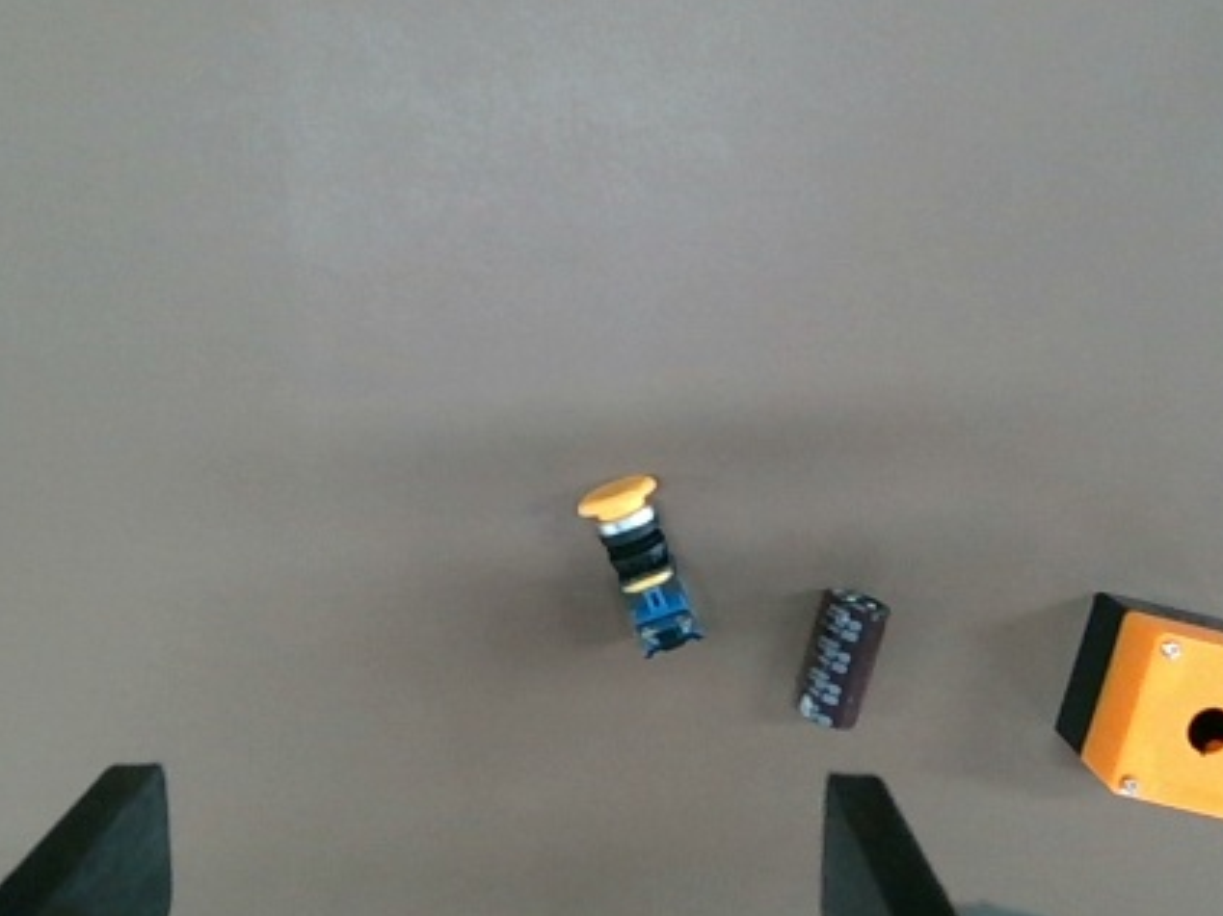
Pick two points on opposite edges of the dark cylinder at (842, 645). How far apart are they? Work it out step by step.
Physical size: about 6.5 cm
Opposite edges: (821, 723), (858, 592)
Size in pixels = sqrt((858 - 821)^2 + (723 - 592)^2) = 136 px
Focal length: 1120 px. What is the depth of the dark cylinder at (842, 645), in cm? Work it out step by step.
Distance = focal length * physical size / size in pixels = 1120 * 6.5 / 136 = 53.5 cm
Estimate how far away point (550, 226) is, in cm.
52.7
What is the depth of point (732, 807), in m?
0.567
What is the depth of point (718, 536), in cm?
54.7
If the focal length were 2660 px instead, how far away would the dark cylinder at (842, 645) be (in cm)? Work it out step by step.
Distance = focal length * physical size / size in pixels = 2660 * 6.5 / 136 = 127.1 cm
